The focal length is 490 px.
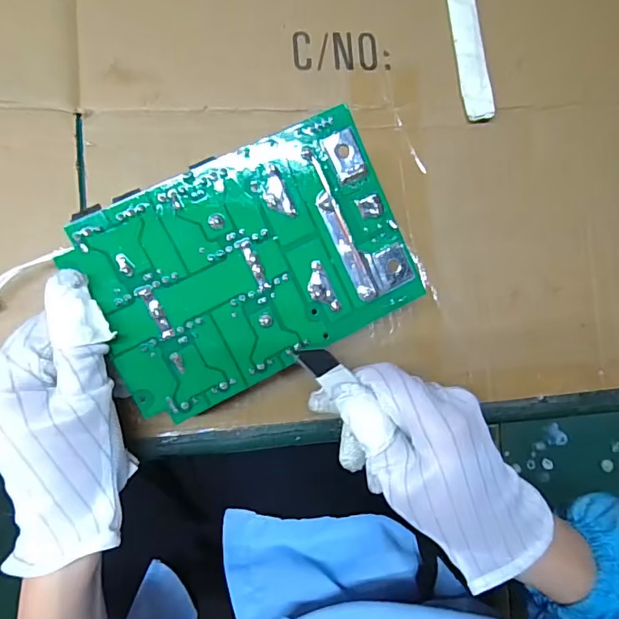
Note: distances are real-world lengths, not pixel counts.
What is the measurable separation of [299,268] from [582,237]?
8.43 inches

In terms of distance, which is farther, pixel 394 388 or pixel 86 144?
pixel 86 144

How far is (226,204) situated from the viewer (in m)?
0.249

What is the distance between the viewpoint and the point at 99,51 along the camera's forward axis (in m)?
0.310

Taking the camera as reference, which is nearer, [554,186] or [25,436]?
[25,436]

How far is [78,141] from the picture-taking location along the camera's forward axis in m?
0.302

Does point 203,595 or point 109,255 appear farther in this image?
point 203,595

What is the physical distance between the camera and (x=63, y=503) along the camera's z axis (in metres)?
0.224

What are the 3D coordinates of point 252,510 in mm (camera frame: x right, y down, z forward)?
(-46, 163, 392)

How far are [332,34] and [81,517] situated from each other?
1.058 ft

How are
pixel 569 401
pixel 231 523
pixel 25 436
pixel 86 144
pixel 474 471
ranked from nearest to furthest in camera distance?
pixel 25 436, pixel 474 471, pixel 86 144, pixel 569 401, pixel 231 523

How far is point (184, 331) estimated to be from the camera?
0.821ft

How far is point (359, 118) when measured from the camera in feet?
1.070

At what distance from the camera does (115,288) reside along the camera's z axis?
0.794 ft

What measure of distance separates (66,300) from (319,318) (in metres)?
0.123

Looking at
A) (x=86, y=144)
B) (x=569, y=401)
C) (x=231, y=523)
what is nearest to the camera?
(x=86, y=144)

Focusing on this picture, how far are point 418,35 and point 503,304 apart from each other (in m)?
0.193

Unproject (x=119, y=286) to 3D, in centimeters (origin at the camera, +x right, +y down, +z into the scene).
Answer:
(-9.4, -1.1, 24.2)

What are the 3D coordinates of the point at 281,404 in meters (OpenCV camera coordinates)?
(-0.017, 0.059, 0.303)

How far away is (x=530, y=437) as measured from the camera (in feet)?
1.946

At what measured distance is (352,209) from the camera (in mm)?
261

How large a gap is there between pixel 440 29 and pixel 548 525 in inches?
12.64

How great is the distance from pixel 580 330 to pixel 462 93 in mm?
182
